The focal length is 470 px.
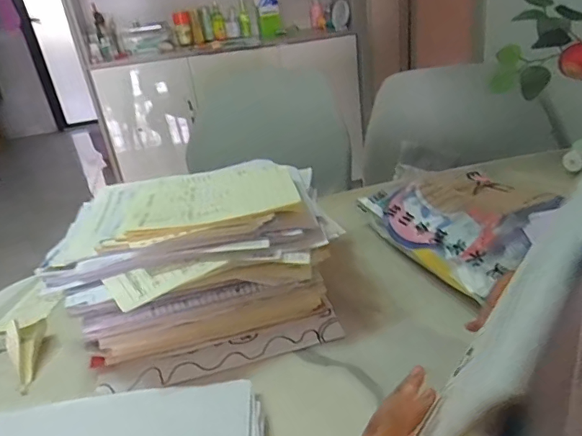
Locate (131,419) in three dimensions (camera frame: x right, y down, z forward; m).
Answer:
(-0.160, 0.203, 0.480)

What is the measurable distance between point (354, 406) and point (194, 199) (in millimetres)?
326

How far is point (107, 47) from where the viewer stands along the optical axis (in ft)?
7.824

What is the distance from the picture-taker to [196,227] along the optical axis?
559 millimetres

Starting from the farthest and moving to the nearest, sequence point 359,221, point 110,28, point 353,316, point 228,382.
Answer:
1. point 110,28
2. point 359,221
3. point 353,316
4. point 228,382

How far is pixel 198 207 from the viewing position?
60.2cm

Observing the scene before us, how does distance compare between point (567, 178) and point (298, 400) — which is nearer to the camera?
point (298, 400)

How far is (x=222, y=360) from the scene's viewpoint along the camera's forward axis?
1.886 ft

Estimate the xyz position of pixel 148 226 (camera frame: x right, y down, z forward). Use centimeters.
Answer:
(-16.7, 1.1, 56.2)

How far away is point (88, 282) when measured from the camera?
1.788 feet

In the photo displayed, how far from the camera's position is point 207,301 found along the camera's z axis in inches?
23.56

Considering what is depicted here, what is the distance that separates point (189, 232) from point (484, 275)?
35.9 centimetres

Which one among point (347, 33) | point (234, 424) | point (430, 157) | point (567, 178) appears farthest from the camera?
point (347, 33)

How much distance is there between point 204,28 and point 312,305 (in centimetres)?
235.8

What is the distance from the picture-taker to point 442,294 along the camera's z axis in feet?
2.136

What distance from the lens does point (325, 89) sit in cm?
142.4

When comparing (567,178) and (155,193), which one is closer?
(155,193)

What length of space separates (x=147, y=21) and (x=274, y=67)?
0.809 meters

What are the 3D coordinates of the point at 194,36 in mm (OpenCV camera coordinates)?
(-523, -996, 2591)

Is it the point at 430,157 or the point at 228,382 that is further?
the point at 430,157

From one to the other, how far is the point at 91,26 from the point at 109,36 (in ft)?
0.295

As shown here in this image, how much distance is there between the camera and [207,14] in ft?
8.498

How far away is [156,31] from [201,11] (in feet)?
0.871
